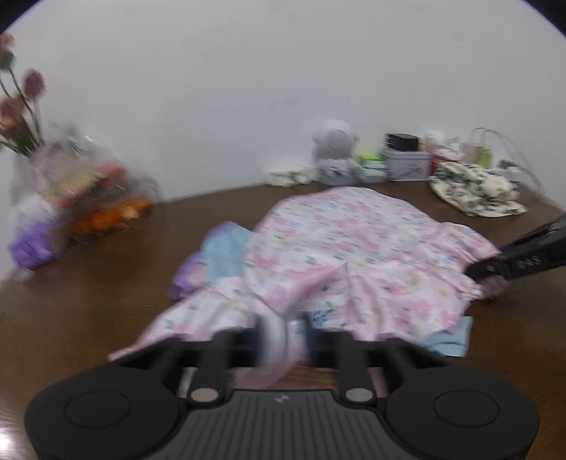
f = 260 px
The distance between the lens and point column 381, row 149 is fifty-two centimetres.
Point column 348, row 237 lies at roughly twenty-seven centimetres from the camera.
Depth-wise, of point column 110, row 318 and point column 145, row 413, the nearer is point column 145, row 413.
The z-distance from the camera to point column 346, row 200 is thirty-five centimetres.
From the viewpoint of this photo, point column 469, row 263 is twenty-three centimetres away.
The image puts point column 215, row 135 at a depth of fifty-two centimetres.
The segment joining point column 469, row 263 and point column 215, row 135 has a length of fifty-two centimetres.
